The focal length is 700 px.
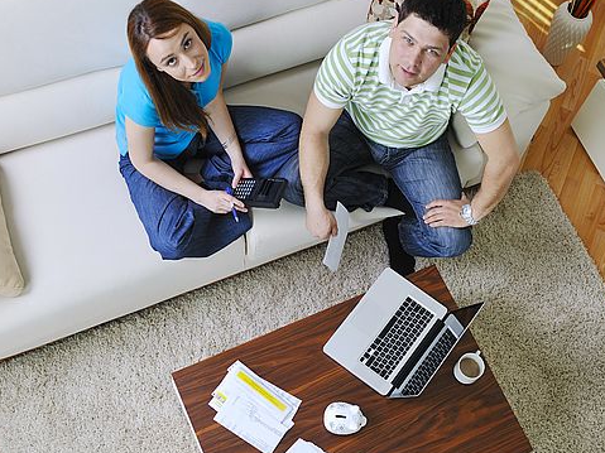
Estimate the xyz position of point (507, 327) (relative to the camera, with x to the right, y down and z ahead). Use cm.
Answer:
(70, 34, 232)

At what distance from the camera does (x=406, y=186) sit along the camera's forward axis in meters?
2.18

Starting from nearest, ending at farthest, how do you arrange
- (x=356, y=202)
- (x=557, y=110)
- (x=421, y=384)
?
(x=421, y=384) < (x=356, y=202) < (x=557, y=110)

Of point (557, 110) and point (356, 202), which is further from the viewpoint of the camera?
point (557, 110)

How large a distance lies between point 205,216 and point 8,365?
33.6 inches

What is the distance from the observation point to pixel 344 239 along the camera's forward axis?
6.97ft

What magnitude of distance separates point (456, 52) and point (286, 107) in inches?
25.5

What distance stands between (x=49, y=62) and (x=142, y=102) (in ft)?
1.30

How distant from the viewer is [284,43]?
7.26 ft

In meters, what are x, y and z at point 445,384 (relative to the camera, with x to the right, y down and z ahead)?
(0.39, 0.43, 1.86)

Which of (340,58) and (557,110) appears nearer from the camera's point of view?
(340,58)

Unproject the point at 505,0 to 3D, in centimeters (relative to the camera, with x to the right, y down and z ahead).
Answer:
(66, -73, 226)

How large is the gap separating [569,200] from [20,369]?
1965mm

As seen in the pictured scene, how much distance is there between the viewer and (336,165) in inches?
83.7

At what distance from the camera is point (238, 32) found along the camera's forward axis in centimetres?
219

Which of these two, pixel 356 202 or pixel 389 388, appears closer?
pixel 389 388

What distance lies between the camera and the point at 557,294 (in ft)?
7.74

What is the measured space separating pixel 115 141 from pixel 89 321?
21.6 inches

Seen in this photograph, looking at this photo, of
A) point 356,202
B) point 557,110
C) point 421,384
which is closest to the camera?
point 421,384

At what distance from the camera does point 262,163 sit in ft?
7.01

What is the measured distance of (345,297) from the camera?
2.38 m

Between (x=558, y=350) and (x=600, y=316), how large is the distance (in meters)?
0.20

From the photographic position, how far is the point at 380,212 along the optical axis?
225cm
